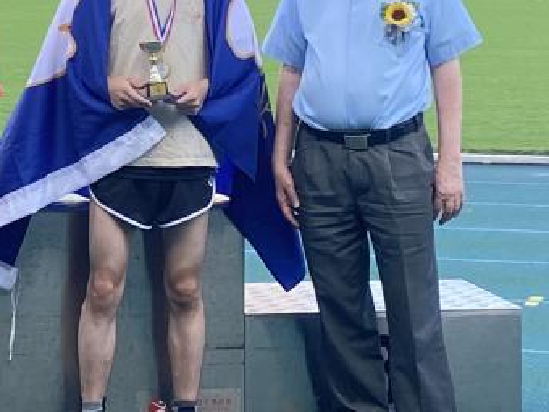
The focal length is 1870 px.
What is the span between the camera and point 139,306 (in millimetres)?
5391

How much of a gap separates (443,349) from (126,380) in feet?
2.99

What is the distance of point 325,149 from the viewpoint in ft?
17.3

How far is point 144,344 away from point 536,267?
3.80 metres

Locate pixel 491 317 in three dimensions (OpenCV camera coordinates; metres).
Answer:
(0.64, 0.33, 5.63)

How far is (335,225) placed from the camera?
17.5 ft

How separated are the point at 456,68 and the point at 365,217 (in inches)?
19.8

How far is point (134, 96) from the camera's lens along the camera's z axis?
16.2 ft

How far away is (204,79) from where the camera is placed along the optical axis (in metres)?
5.06

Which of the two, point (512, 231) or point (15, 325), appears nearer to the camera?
point (15, 325)

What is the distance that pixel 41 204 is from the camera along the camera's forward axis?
5.12 metres

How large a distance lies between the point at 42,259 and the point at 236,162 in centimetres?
63

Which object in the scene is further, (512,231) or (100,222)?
(512,231)

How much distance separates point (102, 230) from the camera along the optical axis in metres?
5.12

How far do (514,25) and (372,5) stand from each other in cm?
2373

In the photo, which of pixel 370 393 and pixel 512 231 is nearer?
pixel 370 393

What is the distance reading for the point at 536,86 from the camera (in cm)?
1867

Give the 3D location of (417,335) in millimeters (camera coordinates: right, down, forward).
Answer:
(401, 363, 5335)

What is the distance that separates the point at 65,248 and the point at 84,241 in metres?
0.06

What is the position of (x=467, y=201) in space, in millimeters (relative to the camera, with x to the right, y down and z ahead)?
(1094, -30, 10734)

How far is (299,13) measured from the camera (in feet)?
17.5
